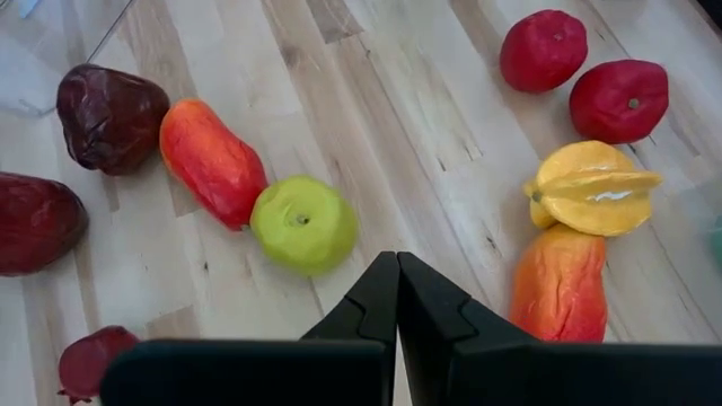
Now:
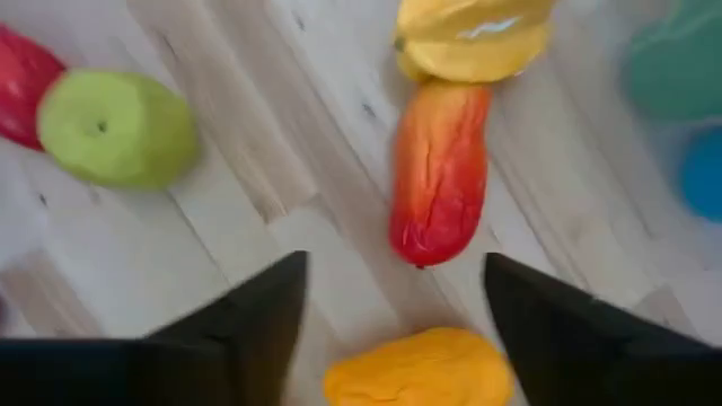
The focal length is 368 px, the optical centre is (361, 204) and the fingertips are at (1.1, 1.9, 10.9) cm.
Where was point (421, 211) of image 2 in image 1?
[550, 334]
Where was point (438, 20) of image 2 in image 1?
[576, 185]
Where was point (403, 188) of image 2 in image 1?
[529, 312]
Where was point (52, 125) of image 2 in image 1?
[266, 213]
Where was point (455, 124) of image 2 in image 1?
[581, 265]
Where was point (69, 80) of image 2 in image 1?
[288, 183]
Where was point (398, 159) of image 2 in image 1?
[522, 286]
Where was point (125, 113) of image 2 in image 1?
[325, 214]
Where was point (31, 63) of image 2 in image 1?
[251, 166]
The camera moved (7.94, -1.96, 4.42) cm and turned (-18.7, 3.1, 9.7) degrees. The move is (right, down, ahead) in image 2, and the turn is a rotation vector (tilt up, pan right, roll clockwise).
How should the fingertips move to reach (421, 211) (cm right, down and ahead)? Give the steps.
Match in image 1: (550, 334)
Lens distortion: small
Corrected for the turn = (550, 334) rotated by (18.7, -3.1, -9.7) degrees = (526, 179)
Shift in x = 526 - 421 = 105 px
Pixels from centre = 526 - 361 = 165 px
Depth = (focal length * move right - pixels from centre * move ahead) / shift = (368 * 7.94 - 165 * 4.42) / 105 = (2921.92 - 729.3) / 105 = 2192.62 / 105 = 20.9 cm
Right of the camera = (x - centre x) * depth / focal length = (421 - 361) * 20.9 / 368 = 3.4 cm
Down from the camera = (y - centre y) * depth / focal length = (211 - 204) * 20.9 / 368 = 0.4 cm
Offset = (right, down, depth) - fingertips = (3.4, 0.4, 20.9) - (1.1, 1.9, 10.9) = (2.3, -1.5, 10.0) cm
Between the fingers? no
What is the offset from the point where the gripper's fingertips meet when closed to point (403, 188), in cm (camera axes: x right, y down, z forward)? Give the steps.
Match in image 1: (529, 312)
Lens distortion: small
Corrected for the turn = (529, 312) rotated by (18.7, -3.1, -9.7) degrees = (506, 162)
Shift in x = 506 - 403 = 103 px
Pixels from centre = 506 - 361 = 145 px
Depth = (focal length * move right - pixels from centre * move ahead) / shift = (368 * 7.94 - 145 * 4.42) / 103 = (2921.92 - 640.9) / 103 = 2281.02 / 103 = 22.1 cm
Right of the camera = (x - centre x) * depth / focal length = (403 - 361) * 22.1 / 368 = 2.5 cm
Down from the camera = (y - centre y) * depth / focal length = (188 - 204) * 22.1 / 368 = -1.0 cm
Offset = (right, down, depth) - fingertips = (2.5, -1.0, 22.1) - (1.1, 1.9, 10.9) = (1.4, -2.9, 11.2) cm
Between the fingers? no
